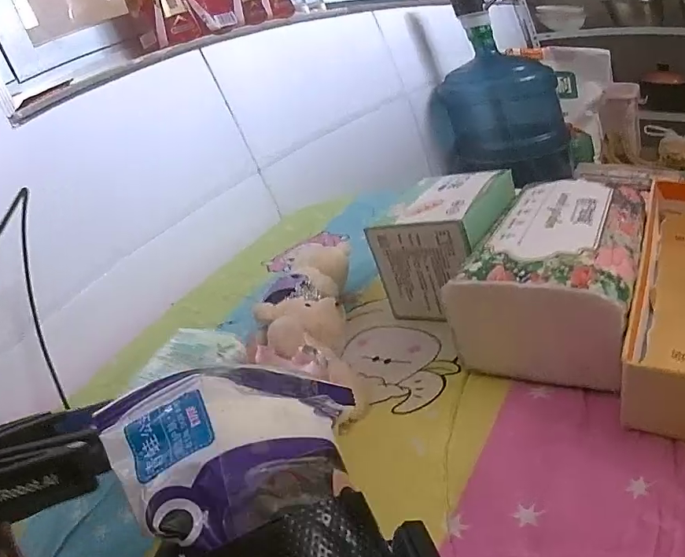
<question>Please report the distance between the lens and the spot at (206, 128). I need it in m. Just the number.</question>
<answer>0.573</answer>
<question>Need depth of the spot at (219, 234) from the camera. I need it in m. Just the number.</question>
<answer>0.585</answer>
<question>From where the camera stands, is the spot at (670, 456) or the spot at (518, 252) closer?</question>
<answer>spot at (670, 456)</answer>
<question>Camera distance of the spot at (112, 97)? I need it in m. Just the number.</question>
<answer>0.475</answer>
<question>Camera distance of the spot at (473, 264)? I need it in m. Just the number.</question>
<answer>0.219</answer>
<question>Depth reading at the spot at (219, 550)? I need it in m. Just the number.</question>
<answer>0.084</answer>
